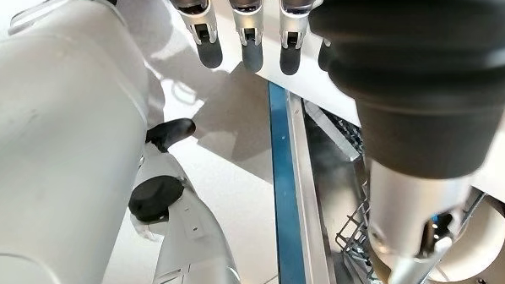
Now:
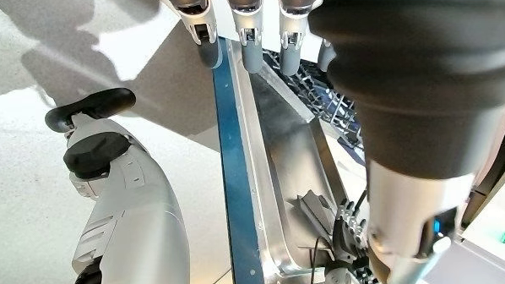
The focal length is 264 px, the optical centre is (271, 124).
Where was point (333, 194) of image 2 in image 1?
hidden
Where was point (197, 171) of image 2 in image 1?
[241, 193]
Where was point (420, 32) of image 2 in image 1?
on the gripper
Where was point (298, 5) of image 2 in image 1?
on the gripper
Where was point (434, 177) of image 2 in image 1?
on the gripper
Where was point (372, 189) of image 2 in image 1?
on the gripper
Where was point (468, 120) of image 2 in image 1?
on the gripper
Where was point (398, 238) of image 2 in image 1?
on the gripper
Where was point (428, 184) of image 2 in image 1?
on the gripper
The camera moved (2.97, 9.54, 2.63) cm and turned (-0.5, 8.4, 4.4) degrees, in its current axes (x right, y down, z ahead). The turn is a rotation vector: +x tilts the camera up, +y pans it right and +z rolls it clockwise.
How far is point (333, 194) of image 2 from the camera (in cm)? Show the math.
In image 1: hidden, so can't triangulate
Depth ≈ 67.6 cm
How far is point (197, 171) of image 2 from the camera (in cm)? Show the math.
In image 1: (241, 193)
Lens distortion: small
Corrected for the turn = (241, 193) rotated by (0.5, -8.4, -4.4) degrees = (207, 196)
Shift in y = 196 - 171 = 25 px
Pixels from centre = 196 - 124 = 72 px
Depth = (focal length * move down - pixels from centre * move ahead) / shift = (264 * 9.54 - 72 * 2.63) / 25 = (2518.56 - 189.36) / 25 = 2329.2 / 25 = 93.2 cm
